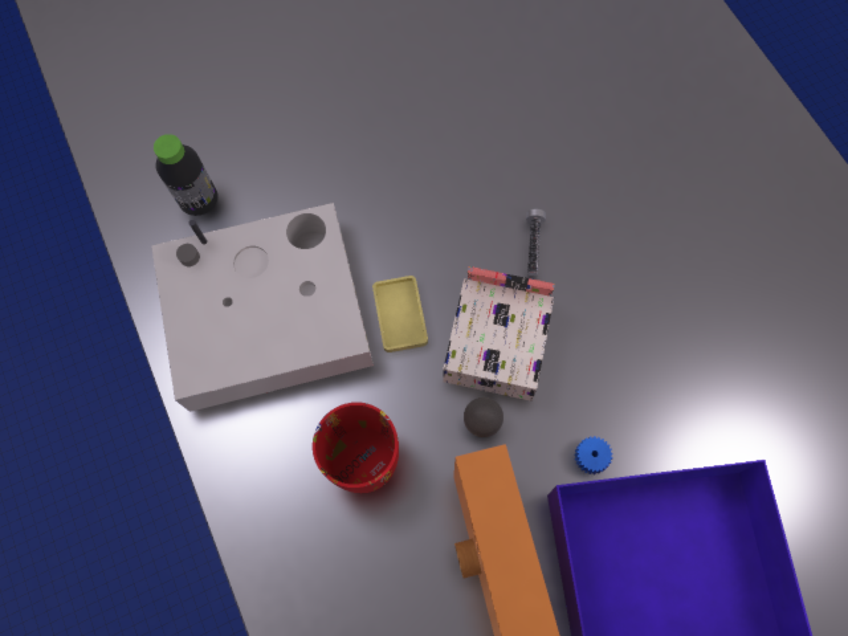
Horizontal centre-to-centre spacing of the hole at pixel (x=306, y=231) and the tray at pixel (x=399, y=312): 13.3 cm
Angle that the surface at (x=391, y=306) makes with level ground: 0 deg
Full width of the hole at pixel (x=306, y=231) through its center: 4.5 cm
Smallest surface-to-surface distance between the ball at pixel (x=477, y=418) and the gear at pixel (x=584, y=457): 8.2 cm
